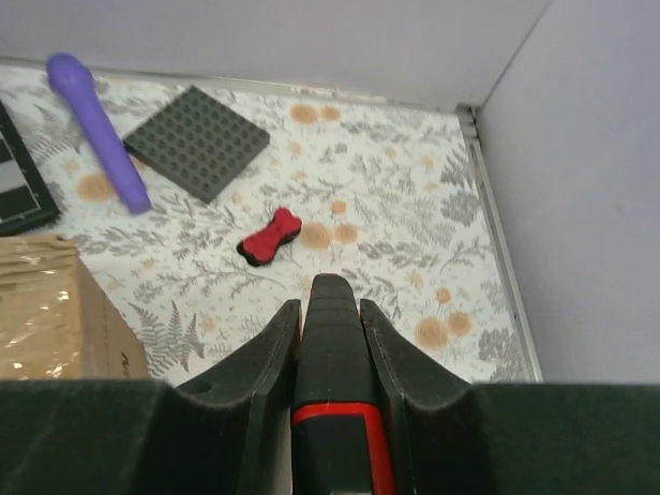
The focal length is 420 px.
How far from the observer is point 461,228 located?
57.4 centimetres

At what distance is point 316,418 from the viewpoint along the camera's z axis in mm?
77

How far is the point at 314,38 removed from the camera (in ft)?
1.914

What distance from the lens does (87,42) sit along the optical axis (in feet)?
1.858

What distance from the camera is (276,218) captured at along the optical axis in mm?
495

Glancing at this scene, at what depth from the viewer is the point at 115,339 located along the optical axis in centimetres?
29.7

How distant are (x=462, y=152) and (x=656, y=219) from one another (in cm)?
29.6

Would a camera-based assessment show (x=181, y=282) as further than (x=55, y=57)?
No

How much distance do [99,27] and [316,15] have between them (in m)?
0.282

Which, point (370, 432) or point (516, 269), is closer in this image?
point (370, 432)

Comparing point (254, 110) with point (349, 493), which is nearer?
point (349, 493)

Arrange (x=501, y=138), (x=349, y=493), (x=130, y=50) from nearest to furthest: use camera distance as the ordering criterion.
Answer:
(x=349, y=493)
(x=130, y=50)
(x=501, y=138)

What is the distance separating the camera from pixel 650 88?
1.345 ft

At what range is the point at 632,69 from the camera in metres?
0.431

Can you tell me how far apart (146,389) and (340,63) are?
651 mm

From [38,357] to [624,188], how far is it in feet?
1.691

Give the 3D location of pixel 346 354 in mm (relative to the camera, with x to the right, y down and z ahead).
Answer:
(4, 26, 100)

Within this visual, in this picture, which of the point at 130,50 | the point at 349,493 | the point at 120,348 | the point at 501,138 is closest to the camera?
the point at 349,493

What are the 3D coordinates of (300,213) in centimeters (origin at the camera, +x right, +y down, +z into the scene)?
(-3.7, -4.2, 53.3)

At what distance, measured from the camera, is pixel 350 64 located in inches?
24.60

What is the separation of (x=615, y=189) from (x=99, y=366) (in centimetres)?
49.8

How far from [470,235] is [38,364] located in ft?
1.654

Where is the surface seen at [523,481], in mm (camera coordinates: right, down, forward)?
(14, 17, 29)
